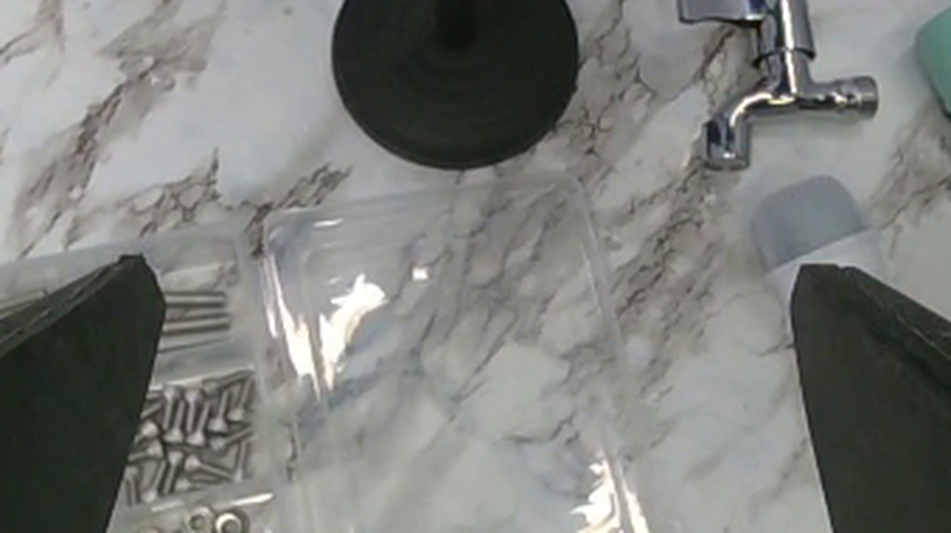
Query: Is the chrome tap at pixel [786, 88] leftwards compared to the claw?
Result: no
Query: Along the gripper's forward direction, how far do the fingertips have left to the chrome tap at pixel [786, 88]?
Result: 25.3 centimetres
